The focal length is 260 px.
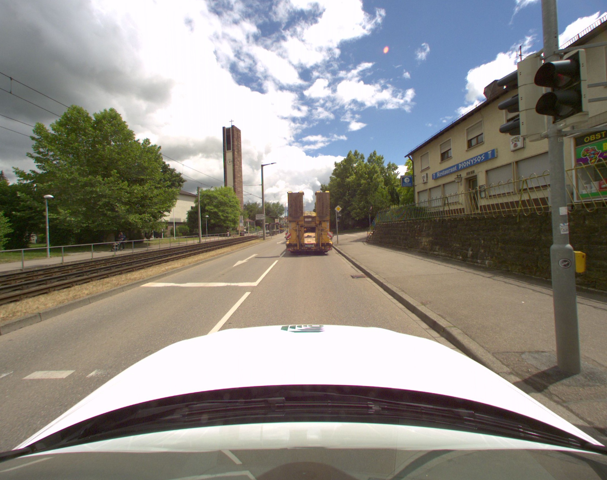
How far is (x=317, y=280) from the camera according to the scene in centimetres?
780

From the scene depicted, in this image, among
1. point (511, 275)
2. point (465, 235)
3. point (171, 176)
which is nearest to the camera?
point (511, 275)

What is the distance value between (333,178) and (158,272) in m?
54.4

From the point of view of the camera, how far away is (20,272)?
38.5ft

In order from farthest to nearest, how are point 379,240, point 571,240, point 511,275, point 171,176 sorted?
1. point 171,176
2. point 379,240
3. point 511,275
4. point 571,240

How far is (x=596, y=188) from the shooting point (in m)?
9.59

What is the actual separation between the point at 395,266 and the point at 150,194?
25090 millimetres

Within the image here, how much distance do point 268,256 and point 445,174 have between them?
1418 cm

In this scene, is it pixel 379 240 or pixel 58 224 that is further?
pixel 58 224

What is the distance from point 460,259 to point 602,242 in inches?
166

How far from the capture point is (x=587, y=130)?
251 centimetres

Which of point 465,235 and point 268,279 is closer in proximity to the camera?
point 268,279

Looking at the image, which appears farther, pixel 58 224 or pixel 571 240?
pixel 58 224

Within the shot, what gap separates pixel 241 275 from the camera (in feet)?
28.8

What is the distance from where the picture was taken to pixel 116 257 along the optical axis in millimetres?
17878

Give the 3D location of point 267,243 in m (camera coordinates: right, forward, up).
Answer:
(-3.52, 25.56, -0.36)

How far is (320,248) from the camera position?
1396 centimetres

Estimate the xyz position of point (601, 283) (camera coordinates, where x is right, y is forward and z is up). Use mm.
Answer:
(5410, 4904, -760)

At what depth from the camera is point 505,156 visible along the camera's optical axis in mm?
13738

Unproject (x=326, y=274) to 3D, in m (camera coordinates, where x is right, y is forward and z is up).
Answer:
(0.73, 8.57, -1.09)

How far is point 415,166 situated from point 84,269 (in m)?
24.9

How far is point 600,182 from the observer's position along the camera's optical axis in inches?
370

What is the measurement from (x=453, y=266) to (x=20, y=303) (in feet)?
37.2
